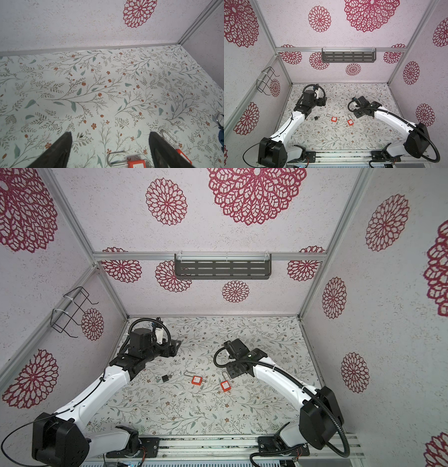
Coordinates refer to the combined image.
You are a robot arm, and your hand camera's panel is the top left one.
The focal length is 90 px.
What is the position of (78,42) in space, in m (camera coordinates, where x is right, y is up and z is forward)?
(-0.168, 0.193, 0.468)

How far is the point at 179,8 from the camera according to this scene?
1.664 ft

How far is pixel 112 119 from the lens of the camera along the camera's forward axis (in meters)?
0.32

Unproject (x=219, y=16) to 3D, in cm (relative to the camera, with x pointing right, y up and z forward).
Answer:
(60.8, 35.6, 54.0)

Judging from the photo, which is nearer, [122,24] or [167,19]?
[122,24]

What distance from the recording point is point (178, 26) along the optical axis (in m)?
0.61

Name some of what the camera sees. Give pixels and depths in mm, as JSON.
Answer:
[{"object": "floral-patterned tabletop", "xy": [85, 87], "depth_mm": 360}]

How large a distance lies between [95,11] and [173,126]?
52.2 centimetres

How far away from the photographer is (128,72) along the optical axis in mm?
445

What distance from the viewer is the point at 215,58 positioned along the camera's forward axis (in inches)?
23.00

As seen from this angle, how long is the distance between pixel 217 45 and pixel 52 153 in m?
0.87

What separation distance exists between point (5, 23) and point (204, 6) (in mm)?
961

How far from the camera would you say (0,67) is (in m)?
0.33

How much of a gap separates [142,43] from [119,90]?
394 mm

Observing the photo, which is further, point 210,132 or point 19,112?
point 210,132

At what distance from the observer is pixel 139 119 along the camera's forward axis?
341mm

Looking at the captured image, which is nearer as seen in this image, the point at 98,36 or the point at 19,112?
the point at 19,112

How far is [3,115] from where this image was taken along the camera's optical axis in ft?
0.85
